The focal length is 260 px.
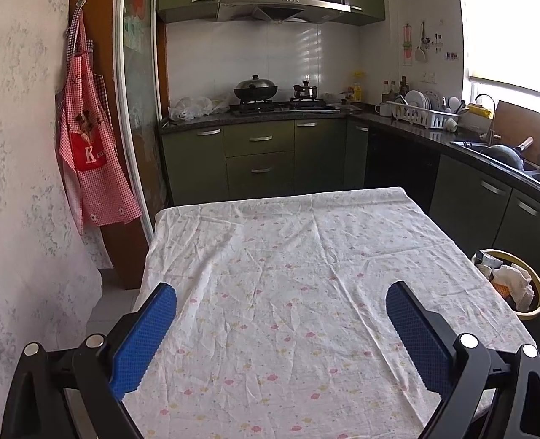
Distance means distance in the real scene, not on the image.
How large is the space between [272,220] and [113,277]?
1302 millimetres

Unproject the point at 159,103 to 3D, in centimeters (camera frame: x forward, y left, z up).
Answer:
(152.4, 75.4, 78.6)

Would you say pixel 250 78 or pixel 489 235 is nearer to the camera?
pixel 489 235

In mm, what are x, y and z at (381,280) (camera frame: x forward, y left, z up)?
(380, -178, -98)

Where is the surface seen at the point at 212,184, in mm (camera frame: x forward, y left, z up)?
(1692, 386, 230)

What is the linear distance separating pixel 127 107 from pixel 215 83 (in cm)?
109.1

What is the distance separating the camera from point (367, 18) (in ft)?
5.00

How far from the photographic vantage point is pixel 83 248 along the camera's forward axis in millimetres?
914

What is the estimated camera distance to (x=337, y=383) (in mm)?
241

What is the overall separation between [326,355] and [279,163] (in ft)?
5.09

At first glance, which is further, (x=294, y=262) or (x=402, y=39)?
(x=402, y=39)

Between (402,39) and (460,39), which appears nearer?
(460,39)

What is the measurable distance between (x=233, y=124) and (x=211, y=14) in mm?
965

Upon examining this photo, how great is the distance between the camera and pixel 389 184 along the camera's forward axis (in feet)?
4.49

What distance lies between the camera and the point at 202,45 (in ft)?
5.43

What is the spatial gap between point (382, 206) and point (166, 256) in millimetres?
501

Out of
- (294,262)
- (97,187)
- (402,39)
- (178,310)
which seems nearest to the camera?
(178,310)

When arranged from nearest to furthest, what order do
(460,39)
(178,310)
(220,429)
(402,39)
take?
(220,429)
(178,310)
(460,39)
(402,39)

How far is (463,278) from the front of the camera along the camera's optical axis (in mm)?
353

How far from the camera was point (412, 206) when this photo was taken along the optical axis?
23.05 inches

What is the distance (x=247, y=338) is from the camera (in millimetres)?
305

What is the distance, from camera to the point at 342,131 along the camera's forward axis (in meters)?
1.71

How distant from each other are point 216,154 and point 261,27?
117.1 cm
